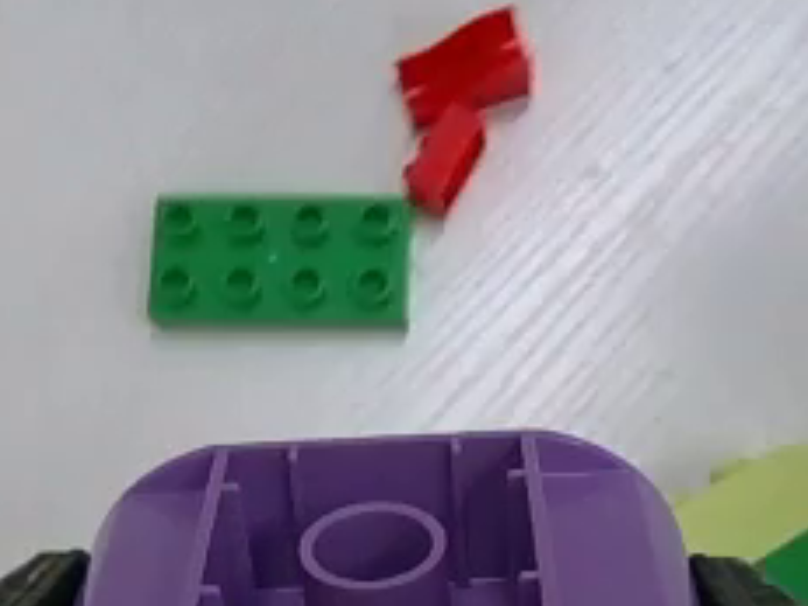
Could you tell me the width of the dark green lego @ 239,260? -> The breadth of the dark green lego @ 239,260 is about 0.03 m.
The dark green lego @ 239,260 — how long is it? -> The span of the dark green lego @ 239,260 along its longest direction is 0.06 m.
please estimate depth for the dark green lego @ 239,260 -> Looking through the camera, the dark green lego @ 239,260 is about 0.33 m away.
